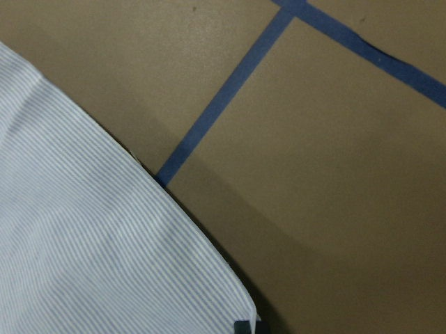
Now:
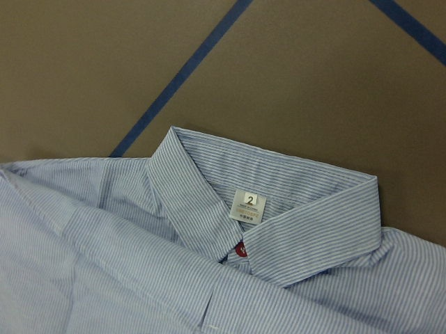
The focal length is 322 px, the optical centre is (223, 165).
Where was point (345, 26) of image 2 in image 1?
[369, 113]
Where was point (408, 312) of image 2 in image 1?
out of view
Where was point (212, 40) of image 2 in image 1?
[191, 141]
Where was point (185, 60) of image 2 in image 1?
[156, 169]
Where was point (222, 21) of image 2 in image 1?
[202, 117]
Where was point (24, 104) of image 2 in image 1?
out of view
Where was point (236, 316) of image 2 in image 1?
out of view
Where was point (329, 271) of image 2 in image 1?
out of view
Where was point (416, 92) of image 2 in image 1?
out of view
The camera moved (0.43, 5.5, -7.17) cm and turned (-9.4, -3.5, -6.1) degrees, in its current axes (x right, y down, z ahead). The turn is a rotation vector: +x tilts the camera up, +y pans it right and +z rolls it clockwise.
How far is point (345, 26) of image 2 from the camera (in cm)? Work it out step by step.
Match in image 1: (369, 113)
Lens distortion: small
With the camera's turn undone = (369, 113) rotated by (9.4, 3.5, 6.1) degrees = (408, 73)
Disparity in x = 408 - 345 = 63 px
Pixels from centre = 408 - 223 = 185 px
Depth = (focal length * move right - pixels from centre * move ahead) / disparity = (322 * 0.43 - 185 * (-7.17)) / 63 = (138.46 - (-1326.45)) / 63 = 1464.91 / 63 = 23.3 cm
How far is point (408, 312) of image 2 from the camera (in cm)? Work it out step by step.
Match in image 1: out of view, so can't triangulate
Estimated depth ~ 21.9 cm
